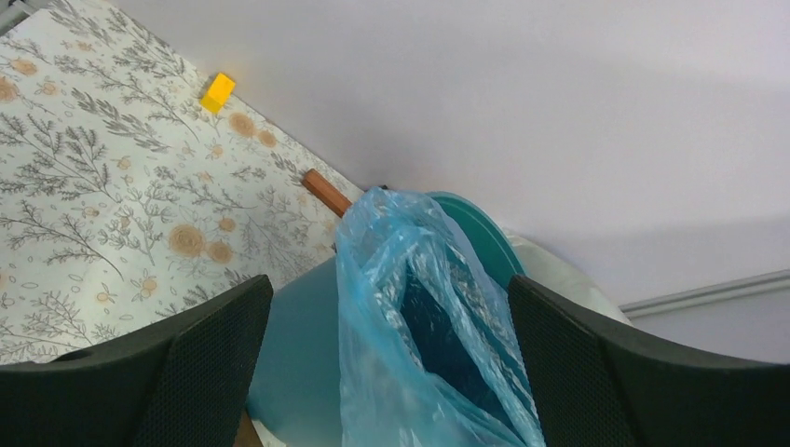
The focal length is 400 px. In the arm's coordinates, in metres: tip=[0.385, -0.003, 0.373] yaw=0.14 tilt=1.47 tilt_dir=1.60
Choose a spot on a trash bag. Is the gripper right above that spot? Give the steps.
Trash bag: at (407, 363)
Going straight down, the gripper lands at: (116, 391)
Offset right in the picture ≈ 0.084 m
Offset up in the picture ≈ -0.007 m, ignoring height (the point only appears above the landing spot because of the viewpoint)
Picture right, in the arm's axes = (cos(yaw), sin(yaw)) = (cos(0.14), sin(0.14)) = (0.990, 0.140)
Picture up, in the arm's axes = (-sin(yaw), cos(yaw)) = (-0.140, 0.990)
Move = offset right · picture right + offset up · picture up = 0.084 · (0.990, 0.140) + (-0.007) · (-0.140, 0.990) = (0.084, 0.005) m
Goal = tip + move = (0.385, -0.003) + (0.084, 0.005) = (0.469, 0.002) m
Length of the move = √(0.084² + 0.005²) = 0.084 m
Lined up (within 0.02 m)? 0.084 ≥ 0.02, so no
